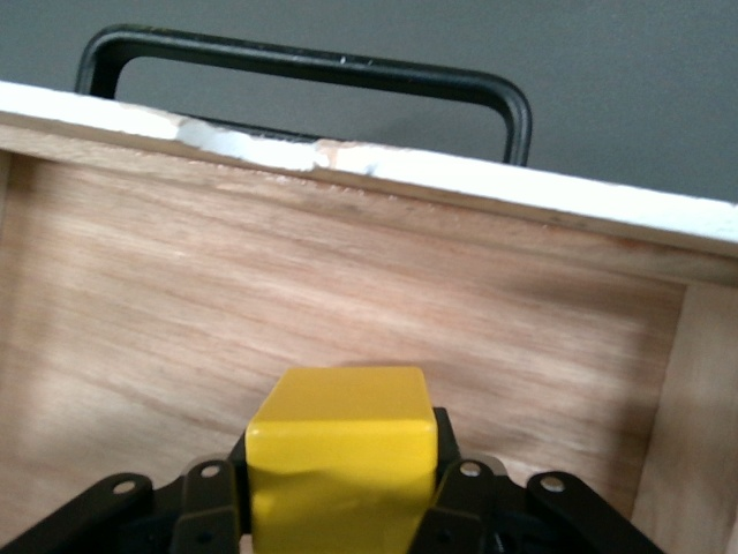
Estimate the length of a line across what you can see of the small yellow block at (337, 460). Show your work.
True size ≈ 4.7 cm
Opposite edges: (247, 460), (436, 460)
Size in pixels = 436 - 247 = 189 px
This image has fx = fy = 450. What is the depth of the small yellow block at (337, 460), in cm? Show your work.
Depth = focal length × true size / size in pixels = 450 × 4.7 / 189 = 11.2 cm
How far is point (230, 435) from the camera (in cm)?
19.0
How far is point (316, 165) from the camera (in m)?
0.116
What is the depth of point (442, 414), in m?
0.151
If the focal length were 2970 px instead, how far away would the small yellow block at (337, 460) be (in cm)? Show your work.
Depth = focal length × true size / size in pixels = 2970 × 4.7 / 189 = 73.9 cm
